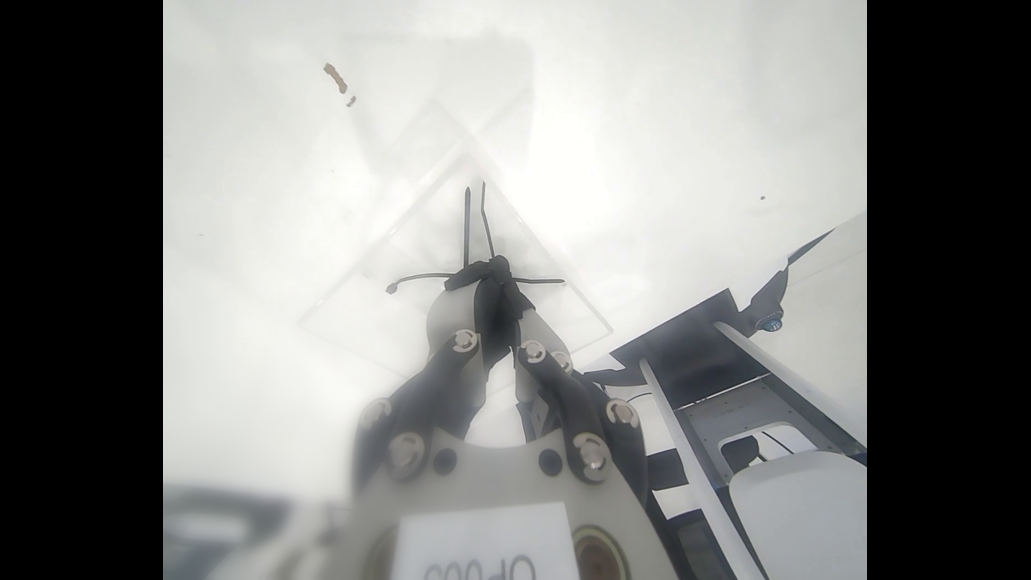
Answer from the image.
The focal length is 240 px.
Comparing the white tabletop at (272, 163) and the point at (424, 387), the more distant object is the white tabletop at (272, 163).
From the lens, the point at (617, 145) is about 0.103 meters away.
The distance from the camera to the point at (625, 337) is 0.175 meters.
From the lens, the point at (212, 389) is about 0.184 meters away.
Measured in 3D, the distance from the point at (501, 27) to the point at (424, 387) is 0.118 meters.
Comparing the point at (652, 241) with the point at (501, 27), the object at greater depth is the point at (652, 241).
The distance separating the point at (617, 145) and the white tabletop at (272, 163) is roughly 0.142 meters.
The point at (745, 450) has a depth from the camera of 0.500 meters.
